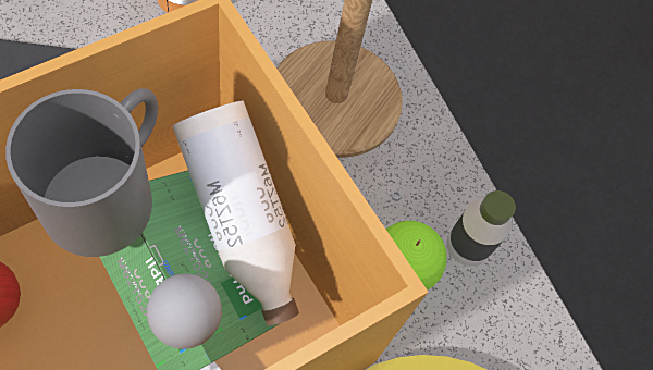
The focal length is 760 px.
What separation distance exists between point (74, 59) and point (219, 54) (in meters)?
0.144

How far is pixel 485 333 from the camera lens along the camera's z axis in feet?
2.486

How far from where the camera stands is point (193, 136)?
0.613 metres

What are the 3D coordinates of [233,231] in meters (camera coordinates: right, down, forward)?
(-0.076, 0.038, 0.617)

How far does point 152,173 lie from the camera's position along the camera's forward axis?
2.586 ft

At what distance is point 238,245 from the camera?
24.30 inches

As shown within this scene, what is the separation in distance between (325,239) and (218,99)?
0.645 feet

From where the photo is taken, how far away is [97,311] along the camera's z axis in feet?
2.357

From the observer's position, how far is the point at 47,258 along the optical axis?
2.413 ft

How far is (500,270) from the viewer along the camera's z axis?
78.9 cm

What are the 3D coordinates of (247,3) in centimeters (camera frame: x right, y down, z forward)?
(-9.4, -21.6, 90.3)

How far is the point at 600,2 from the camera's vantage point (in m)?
2.133

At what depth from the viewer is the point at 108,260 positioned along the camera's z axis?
0.645 meters

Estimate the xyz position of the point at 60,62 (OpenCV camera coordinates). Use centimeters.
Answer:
(-20.6, -9.5, 58.2)

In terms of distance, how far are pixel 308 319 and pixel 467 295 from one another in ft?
0.539
